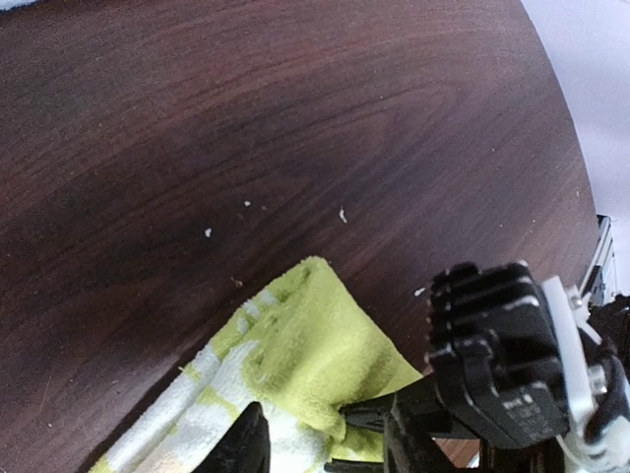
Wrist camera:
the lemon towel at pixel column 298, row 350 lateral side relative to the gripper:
Left
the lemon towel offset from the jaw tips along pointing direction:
1.4 inches
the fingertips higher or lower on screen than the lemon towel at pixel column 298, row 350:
Lower
